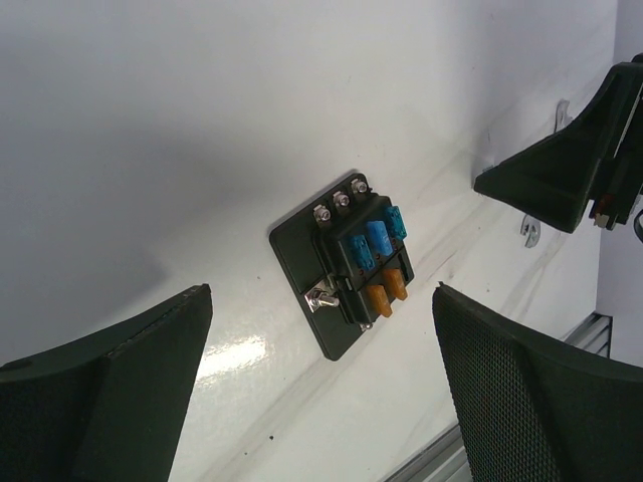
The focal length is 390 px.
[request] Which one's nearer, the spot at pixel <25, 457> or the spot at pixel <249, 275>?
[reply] That's the spot at pixel <25, 457>.
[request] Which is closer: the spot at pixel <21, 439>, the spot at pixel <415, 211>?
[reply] That would be the spot at pixel <21, 439>.
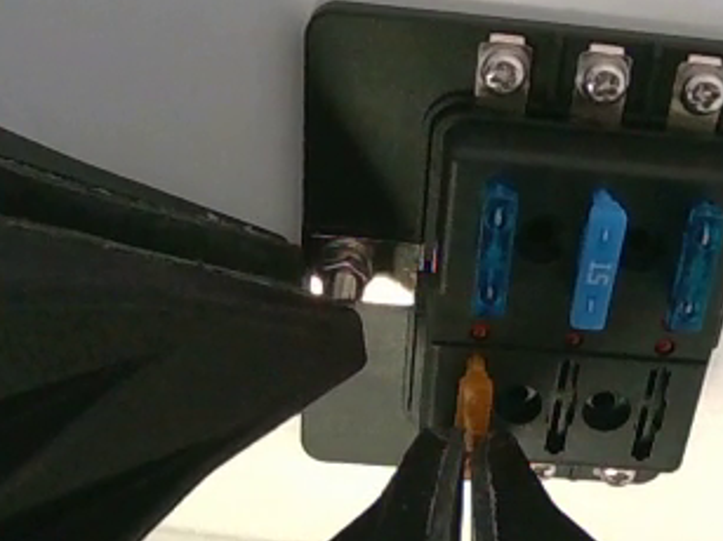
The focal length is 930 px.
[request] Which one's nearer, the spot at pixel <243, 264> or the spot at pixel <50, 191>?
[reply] That's the spot at pixel <50, 191>.
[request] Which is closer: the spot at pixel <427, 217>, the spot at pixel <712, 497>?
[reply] That would be the spot at pixel <427, 217>.
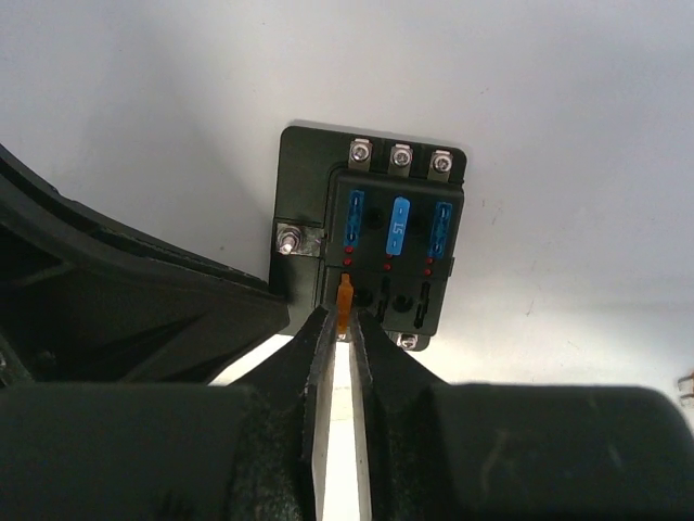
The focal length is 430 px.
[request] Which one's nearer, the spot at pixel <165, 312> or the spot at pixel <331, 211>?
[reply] That's the spot at pixel <165, 312>.
